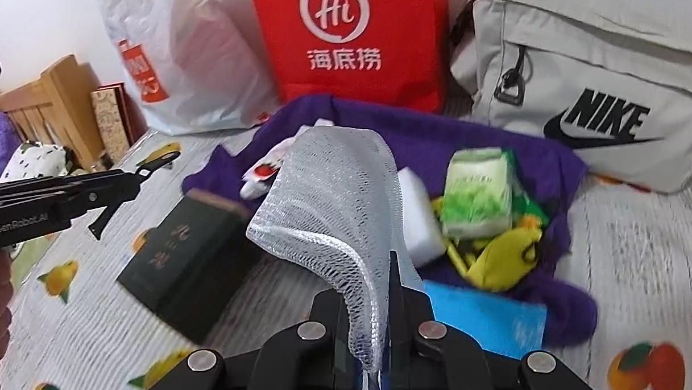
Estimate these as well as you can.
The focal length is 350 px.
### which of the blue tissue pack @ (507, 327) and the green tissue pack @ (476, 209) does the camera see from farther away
the green tissue pack

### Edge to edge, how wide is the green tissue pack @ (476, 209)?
54 mm

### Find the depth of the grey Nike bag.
296 mm

